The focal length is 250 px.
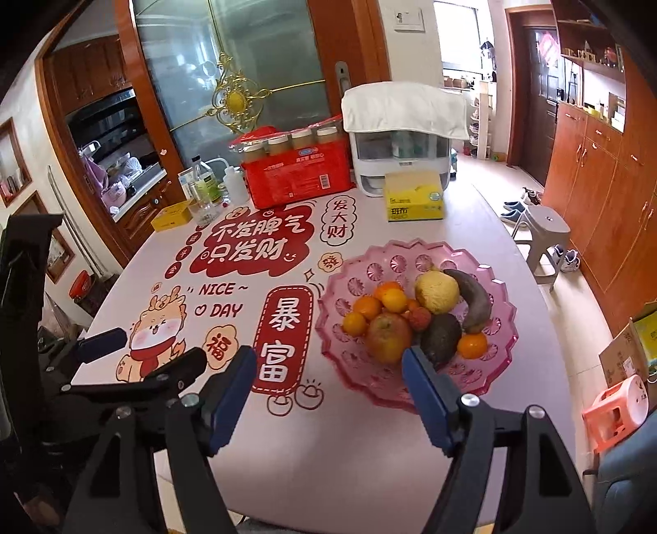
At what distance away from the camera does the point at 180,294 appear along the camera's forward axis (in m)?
0.52

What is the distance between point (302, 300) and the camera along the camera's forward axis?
17.54 inches

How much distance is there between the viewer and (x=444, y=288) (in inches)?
12.35

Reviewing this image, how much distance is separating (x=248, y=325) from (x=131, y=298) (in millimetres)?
439

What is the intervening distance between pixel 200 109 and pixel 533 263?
1.73 m

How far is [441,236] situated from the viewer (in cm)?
50.0

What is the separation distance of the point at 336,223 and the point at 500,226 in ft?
1.33

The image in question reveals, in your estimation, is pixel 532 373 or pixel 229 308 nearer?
pixel 532 373

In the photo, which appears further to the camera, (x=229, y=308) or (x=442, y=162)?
(x=442, y=162)

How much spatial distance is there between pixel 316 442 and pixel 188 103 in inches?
40.29

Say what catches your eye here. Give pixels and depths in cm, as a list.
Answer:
- yellow pear [437, 292]: 31.6 cm
- grey stool [542, 234]: 92.1 cm
- pink scalloped bowl [411, 247]: 39.9 cm
- dark banana [472, 302]: 29.7 cm
- avocado [442, 339]: 29.1 cm
- apple [388, 337]: 29.7 cm

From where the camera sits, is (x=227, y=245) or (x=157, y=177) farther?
(x=157, y=177)

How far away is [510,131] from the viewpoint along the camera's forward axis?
201.7 cm

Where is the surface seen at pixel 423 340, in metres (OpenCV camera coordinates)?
(0.124, 0.076, 0.308)

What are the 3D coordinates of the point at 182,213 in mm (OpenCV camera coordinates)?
(-513, -242, 746)

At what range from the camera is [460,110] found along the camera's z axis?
41.9 cm

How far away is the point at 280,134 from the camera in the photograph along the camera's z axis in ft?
1.91

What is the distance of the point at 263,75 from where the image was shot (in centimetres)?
56.6
